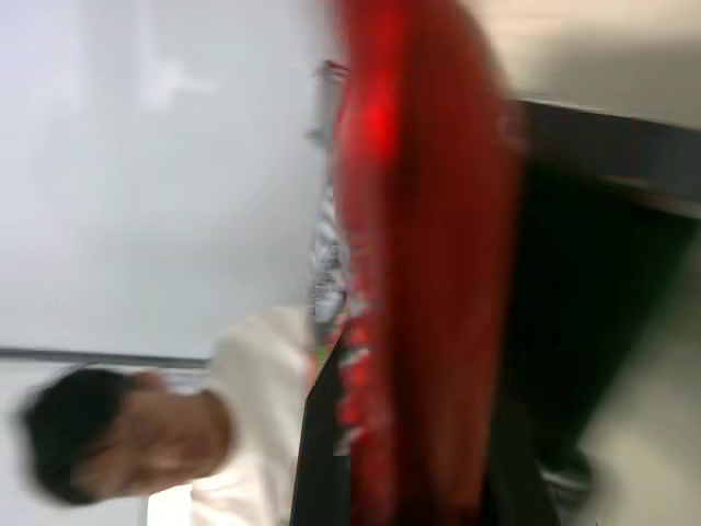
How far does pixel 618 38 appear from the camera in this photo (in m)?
0.196

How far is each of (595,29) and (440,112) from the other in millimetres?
197

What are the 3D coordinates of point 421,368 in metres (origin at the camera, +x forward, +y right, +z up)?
(0.066, 0.011, -0.016)

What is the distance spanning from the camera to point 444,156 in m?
0.072

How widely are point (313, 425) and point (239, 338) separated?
74.9cm

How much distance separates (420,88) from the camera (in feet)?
0.225

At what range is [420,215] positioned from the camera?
0.069 metres

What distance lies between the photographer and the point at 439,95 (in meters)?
0.071

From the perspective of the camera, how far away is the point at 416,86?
0.068 m

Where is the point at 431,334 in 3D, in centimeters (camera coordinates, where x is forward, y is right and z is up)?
(6.7, 1.2, -1.1)

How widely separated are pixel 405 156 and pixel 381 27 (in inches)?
0.75

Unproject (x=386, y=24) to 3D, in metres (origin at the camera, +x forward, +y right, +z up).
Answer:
(0.064, 0.005, 0.036)

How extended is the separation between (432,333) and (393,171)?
0.026m

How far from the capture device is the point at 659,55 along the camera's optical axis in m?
0.174

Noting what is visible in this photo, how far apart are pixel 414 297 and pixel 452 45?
0.136ft

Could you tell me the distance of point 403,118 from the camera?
2.70 inches

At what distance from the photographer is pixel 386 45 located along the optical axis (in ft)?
0.213
